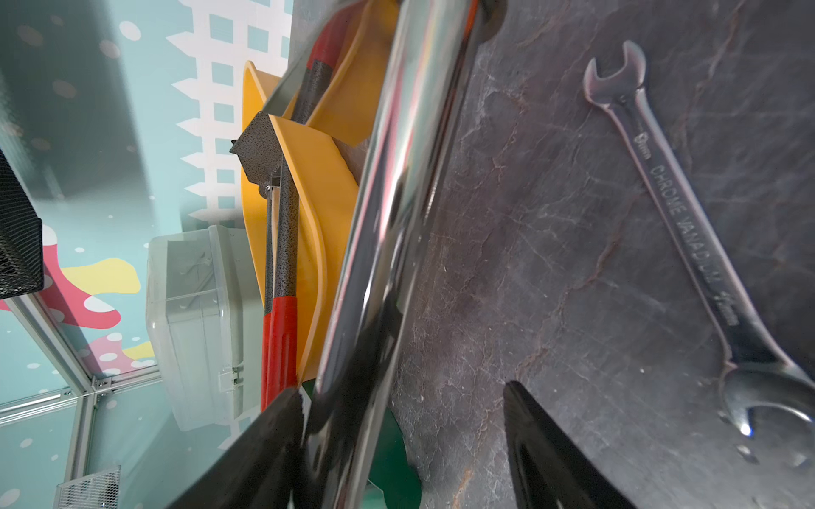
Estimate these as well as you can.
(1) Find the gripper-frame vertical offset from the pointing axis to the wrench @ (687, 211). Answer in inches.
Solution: up by 2.1
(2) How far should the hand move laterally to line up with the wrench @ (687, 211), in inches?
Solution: right by 3.9
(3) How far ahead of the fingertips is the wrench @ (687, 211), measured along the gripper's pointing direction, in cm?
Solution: 3.2
